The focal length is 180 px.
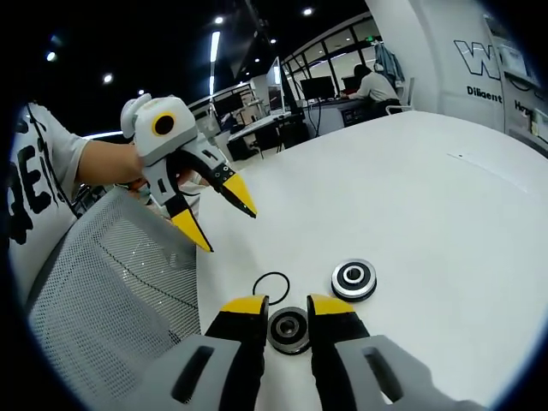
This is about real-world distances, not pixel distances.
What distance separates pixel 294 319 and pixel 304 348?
0.028 meters

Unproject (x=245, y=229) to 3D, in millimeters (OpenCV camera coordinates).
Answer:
(-62, 32, 300)

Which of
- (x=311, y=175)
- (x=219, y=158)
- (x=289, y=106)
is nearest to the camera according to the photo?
(x=219, y=158)

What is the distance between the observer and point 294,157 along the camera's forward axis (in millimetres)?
528

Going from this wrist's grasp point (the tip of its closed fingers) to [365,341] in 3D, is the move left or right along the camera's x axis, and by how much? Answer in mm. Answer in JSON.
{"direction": "right", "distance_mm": 27}

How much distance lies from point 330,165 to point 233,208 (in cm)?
23.8

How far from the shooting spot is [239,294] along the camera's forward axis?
7.59 inches

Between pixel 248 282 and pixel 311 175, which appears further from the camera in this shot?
pixel 311 175

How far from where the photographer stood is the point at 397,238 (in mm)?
181

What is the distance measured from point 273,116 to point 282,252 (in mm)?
681

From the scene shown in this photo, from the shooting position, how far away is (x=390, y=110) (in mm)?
1452

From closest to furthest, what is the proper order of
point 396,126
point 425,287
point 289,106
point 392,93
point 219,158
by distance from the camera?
point 425,287, point 219,158, point 396,126, point 289,106, point 392,93

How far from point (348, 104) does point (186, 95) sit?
4235mm

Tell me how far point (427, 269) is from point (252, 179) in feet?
1.443

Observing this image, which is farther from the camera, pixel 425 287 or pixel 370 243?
pixel 370 243

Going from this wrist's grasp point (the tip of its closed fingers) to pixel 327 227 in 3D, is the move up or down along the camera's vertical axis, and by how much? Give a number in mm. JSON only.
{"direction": "up", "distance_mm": 38}

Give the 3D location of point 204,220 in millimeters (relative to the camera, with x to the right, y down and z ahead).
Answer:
(-174, 23, 378)

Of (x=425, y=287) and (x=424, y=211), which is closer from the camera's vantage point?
(x=425, y=287)

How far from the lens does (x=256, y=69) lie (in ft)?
11.963

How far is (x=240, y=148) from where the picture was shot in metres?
3.607

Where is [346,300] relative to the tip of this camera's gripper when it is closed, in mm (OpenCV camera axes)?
(55, 21, 18)

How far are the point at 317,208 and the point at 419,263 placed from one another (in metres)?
0.175

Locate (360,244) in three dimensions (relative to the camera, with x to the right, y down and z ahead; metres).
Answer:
(0.092, 0.040, 0.197)

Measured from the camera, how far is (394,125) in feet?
1.796

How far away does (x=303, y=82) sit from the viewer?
2141mm

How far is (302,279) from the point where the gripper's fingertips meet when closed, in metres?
0.064

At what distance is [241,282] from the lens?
0.681 feet
